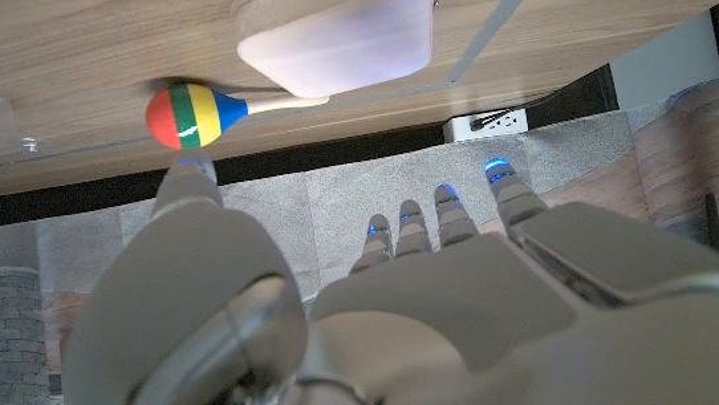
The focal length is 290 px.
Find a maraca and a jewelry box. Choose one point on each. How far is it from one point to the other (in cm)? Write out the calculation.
Maraca: at (202, 116), depth ≈ 26.9 cm
Jewelry box: at (334, 7), depth ≈ 12.8 cm
Gap in the image plane ≈ 11.9 cm
Depth gap = 26.9 − 12.8 = 14.1 cm
Total distance = √(gap in the image plane² + depth gap²) = √(11.9² + 14.1²) = 18.5 cm
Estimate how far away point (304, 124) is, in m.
0.49
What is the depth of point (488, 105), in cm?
53.4
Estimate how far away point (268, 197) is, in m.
0.63
